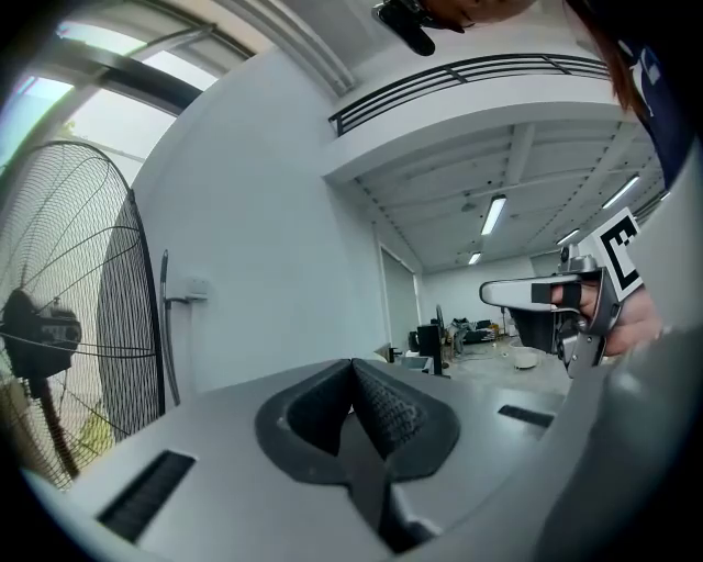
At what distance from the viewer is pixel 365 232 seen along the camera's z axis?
2232 mm

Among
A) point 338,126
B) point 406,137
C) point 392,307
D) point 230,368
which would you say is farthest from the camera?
point 392,307

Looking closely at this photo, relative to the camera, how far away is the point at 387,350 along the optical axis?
208.8 centimetres

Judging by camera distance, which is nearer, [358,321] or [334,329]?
[334,329]

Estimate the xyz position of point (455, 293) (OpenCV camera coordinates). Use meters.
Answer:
(3.586, 0.547, 5.082)

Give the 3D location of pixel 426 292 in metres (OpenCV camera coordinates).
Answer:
(2.695, 0.525, 5.496)

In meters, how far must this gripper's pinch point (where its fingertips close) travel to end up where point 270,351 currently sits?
0.888

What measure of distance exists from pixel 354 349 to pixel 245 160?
1.729 meters

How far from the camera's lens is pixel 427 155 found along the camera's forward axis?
5.130 ft

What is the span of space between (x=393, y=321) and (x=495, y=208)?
2630 millimetres

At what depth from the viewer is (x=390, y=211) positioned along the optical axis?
8.746ft

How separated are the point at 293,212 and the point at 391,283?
2.623 m

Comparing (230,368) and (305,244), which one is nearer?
(230,368)

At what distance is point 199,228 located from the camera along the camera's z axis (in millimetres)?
584

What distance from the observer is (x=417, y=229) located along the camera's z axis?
10.975 ft

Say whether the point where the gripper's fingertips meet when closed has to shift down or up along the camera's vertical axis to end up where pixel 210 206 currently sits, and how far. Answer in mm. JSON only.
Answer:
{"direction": "up", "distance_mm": 398}

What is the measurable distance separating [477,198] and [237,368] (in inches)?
141.32

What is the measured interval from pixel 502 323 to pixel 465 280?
2.006 m

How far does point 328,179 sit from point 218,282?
147.5 cm

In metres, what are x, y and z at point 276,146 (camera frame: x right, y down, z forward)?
(-0.570, -1.021, 1.031)

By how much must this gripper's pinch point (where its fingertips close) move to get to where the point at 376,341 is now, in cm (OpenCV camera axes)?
(32.3, 75.3, 187.2)

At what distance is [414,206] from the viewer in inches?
100.33

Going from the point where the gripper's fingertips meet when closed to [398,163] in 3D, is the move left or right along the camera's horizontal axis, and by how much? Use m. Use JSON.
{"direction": "right", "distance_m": 0.566}

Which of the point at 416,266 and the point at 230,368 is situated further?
the point at 416,266

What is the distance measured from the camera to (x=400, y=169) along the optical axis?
179.6cm

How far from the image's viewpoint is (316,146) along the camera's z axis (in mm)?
1518

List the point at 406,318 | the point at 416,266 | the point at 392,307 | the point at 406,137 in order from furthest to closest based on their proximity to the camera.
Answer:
the point at 416,266 > the point at 406,318 > the point at 392,307 > the point at 406,137
